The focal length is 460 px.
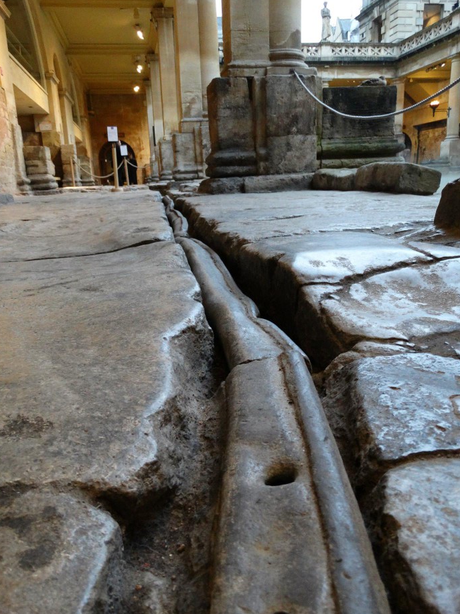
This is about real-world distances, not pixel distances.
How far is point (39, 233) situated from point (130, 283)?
1733mm

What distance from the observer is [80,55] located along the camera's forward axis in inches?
791

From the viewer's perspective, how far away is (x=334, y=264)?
142 centimetres

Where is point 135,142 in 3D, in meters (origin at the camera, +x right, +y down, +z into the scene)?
(-5.44, -9.47, 26.70)

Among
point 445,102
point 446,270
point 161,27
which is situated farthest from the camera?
point 445,102

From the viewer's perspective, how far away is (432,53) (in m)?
23.3

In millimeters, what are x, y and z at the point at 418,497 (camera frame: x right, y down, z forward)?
(232, 234, 574)

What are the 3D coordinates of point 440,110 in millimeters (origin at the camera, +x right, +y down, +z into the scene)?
(11588, -10765, 25577)

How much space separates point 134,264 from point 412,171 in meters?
2.97

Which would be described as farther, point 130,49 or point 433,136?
point 433,136

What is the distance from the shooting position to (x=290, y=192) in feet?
16.0

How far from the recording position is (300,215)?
2657mm

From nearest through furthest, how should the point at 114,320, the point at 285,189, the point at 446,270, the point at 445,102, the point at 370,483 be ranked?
1. the point at 370,483
2. the point at 114,320
3. the point at 446,270
4. the point at 285,189
5. the point at 445,102

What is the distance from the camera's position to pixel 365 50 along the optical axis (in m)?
26.8

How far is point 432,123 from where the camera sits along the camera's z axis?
26.4m

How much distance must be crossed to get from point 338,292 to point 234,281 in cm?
58

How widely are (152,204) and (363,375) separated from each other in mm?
3745

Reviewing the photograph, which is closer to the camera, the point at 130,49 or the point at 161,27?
the point at 161,27

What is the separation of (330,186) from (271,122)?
1.13 metres

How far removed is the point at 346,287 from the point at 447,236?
30.1 inches

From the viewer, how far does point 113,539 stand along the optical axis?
1.71 feet

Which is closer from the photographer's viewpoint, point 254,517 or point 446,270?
point 254,517

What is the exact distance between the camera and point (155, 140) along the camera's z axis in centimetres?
1737
